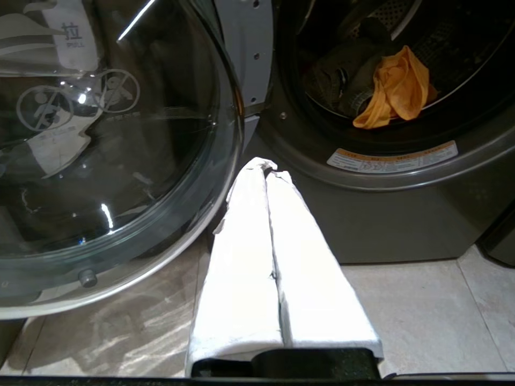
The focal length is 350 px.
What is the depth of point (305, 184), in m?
0.680
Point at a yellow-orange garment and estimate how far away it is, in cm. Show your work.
Pixel: (402, 93)
Edge pixels: (361, 127), (422, 63)
Apparent size = √((422 − 361)² + (127 − 63)²) = 88 px
Actual size ≈ 16.3 cm
Distance from the camera = focal length × actual size ÷ apparent size = 350 × 16.3 ÷ 88 = 64.8 cm
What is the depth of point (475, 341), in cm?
77.3
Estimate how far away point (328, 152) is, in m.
0.668
